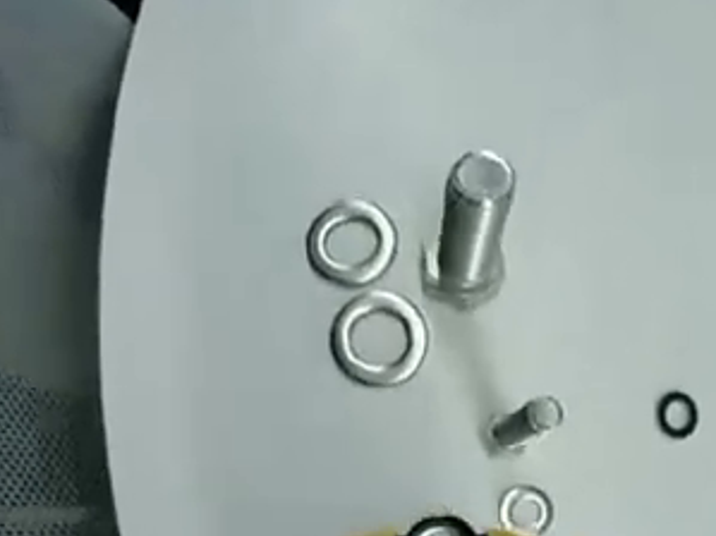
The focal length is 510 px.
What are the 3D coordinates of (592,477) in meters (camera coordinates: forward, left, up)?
(0.160, -0.085, -0.076)

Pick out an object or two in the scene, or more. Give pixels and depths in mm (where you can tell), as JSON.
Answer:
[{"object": "black ring", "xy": [678, 415]}, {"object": "small stud", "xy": [525, 424], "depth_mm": 119}]

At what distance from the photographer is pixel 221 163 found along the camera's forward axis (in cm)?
23.3

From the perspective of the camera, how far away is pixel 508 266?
0.645 feet

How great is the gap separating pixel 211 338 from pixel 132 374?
0.129ft

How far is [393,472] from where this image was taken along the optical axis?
6.69 inches

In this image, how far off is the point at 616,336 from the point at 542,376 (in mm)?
36

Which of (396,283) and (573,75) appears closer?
(396,283)

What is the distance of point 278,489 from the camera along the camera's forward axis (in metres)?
0.172

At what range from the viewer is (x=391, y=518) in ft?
0.536

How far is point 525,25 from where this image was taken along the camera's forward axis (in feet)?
0.837

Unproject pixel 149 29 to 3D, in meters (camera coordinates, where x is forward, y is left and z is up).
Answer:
(0.289, 0.140, 0.158)

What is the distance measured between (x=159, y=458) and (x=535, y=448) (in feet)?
0.476

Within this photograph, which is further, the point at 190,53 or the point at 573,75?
the point at 190,53

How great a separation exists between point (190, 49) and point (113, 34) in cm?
7.1

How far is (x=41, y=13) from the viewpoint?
0.235 meters

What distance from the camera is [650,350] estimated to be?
176mm

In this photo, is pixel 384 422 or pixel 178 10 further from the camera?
pixel 178 10
